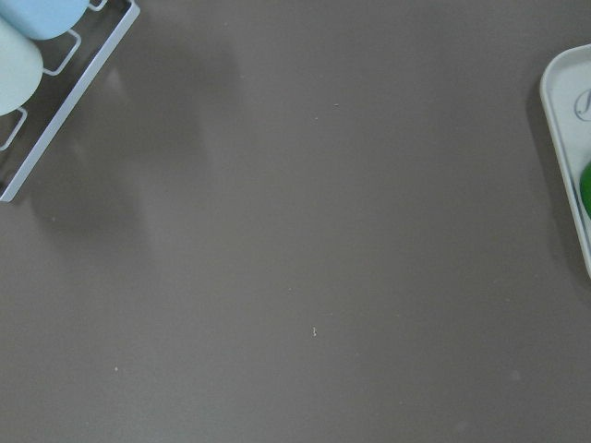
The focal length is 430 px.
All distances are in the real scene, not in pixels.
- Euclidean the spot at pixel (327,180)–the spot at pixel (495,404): 0.247 meters
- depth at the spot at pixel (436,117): 0.383 meters
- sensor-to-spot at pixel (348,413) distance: 0.385 meters
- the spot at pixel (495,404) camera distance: 0.377 meters
